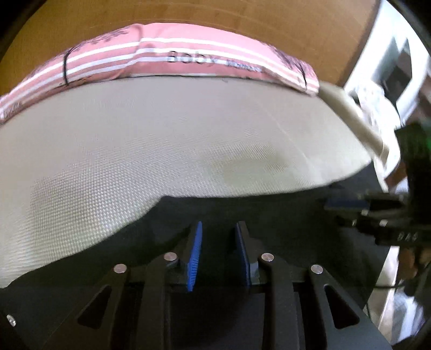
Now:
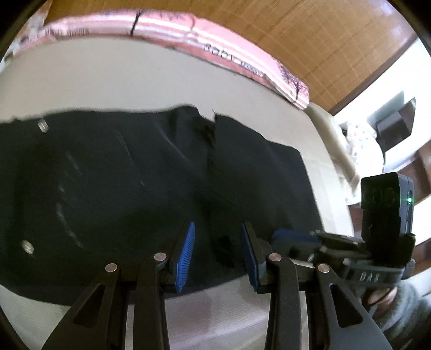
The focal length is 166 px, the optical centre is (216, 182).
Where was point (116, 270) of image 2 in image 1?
on the gripper
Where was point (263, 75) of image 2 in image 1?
[261, 69]
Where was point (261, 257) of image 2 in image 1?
on the gripper
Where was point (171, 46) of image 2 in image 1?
[123, 75]
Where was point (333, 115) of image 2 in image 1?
[342, 86]
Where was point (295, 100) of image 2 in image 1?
[305, 87]
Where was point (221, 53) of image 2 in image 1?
[195, 58]
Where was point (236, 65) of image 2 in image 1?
[222, 67]
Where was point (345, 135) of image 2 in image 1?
[359, 104]
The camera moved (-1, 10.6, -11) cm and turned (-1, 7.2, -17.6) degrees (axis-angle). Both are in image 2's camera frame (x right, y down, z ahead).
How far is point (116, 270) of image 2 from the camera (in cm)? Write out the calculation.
Match in image 1: it moves with the camera, so can't triangulate
Depth by eye ≈ 6.3 cm
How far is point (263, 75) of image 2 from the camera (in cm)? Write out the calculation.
Match in image 1: (261, 69)
Lens distortion: too large to triangulate
Depth by eye ≈ 42.3 cm
